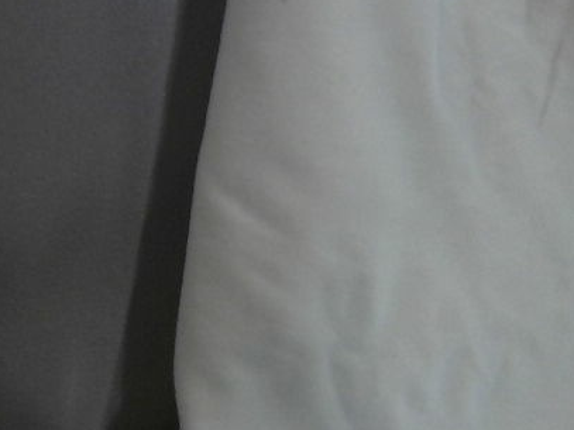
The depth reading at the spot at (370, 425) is 15.6 cm.
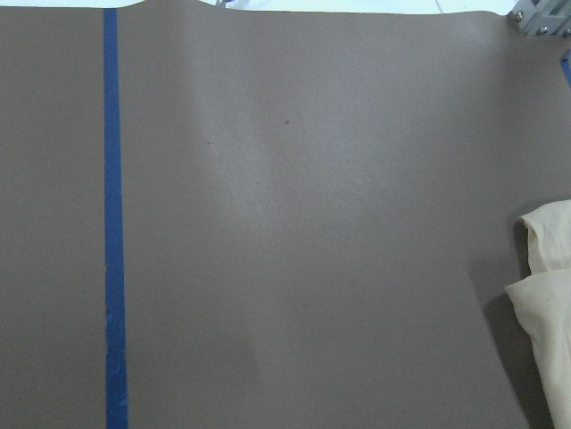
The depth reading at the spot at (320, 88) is 32.1 cm.
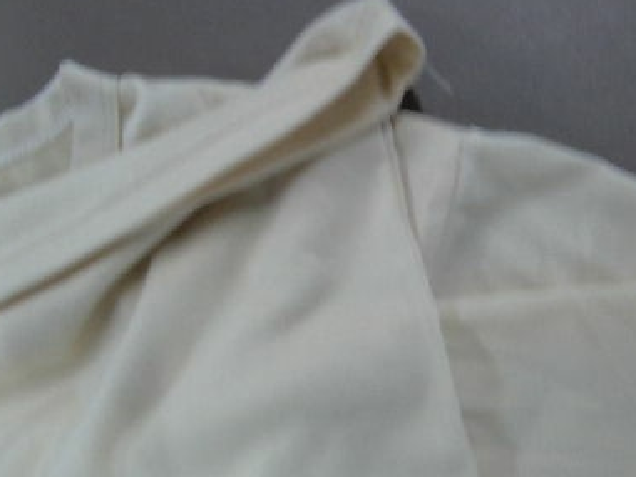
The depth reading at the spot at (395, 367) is 21.7 cm.
